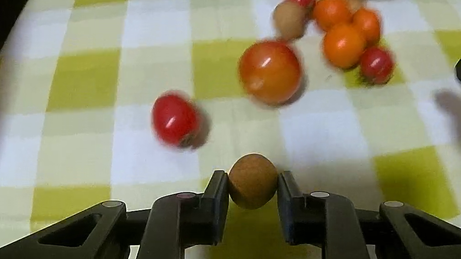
In image terms, which way, right or left, should the gripper shift to go from the reddish-orange fruit at [343, 43] over to the large tomato at [269, 68]? Left
Suppose a gust pushed the oval red tomato at [176, 117] leftward in the camera's view. Would that bring it nearer to the reddish-orange fruit at [343, 43] side to side? No
Which way would a fan aimed from the large tomato at [269, 68] at the oval red tomato at [176, 117] push the air, left or right as seen by the camera? Left
Using top-left origin pixel coordinates, which of the reddish-orange fruit at [343, 43] or the oval red tomato at [176, 117] has the maximum vertical coordinate? The oval red tomato
